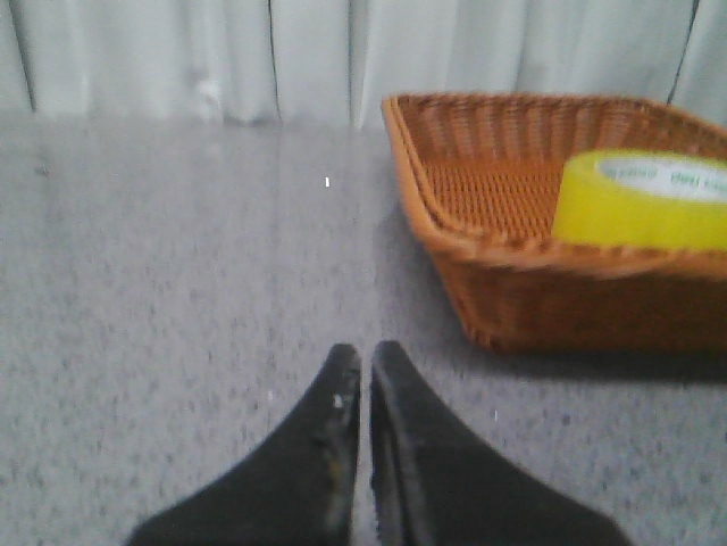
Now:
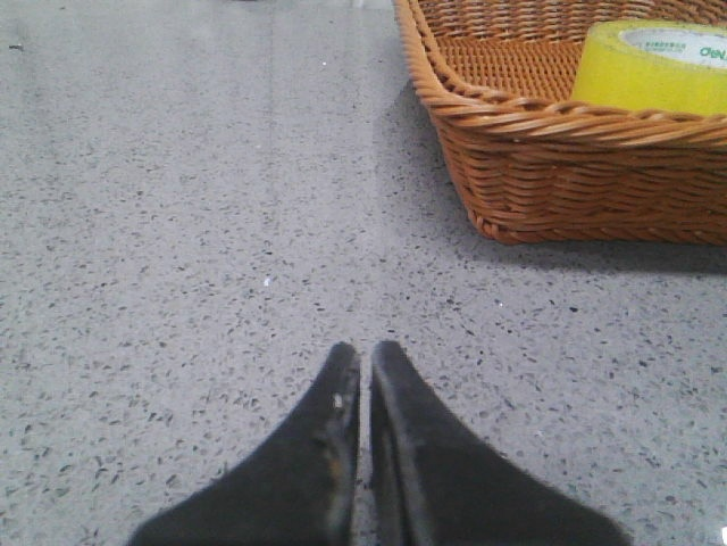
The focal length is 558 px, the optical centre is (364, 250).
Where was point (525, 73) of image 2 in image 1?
[512, 191]
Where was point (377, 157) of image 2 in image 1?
[376, 271]
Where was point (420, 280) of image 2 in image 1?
hidden
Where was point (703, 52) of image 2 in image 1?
[674, 179]
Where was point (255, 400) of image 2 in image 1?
hidden
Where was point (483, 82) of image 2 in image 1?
[473, 203]
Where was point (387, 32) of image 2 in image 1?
[384, 151]
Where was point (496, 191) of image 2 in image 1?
[487, 310]
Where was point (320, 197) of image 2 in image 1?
[323, 311]
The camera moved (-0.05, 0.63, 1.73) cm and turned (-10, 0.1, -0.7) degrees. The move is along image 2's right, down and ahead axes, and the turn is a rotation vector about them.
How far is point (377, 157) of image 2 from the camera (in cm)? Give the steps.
In image 1: (376, 271)
Lens distortion: small
With the camera's turn undone = (376, 271) rotated by (10, -0.1, 0.7) degrees = (375, 173)
Disparity in y = 173 − 157 = 16 px
Pixels from centre = 173 − 250 = -77 px
Depth = (focal length × move down − pixels from centre × move ahead) / disparity = (558 × 0.63 − (-77) × 1.73) / 16 = (351.54 − (-133.21)) / 16 = 484.75 / 16 = 30.3 cm
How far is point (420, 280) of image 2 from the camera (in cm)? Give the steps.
In image 1: hidden, so can't triangulate
Depth ≈ 21.6 cm
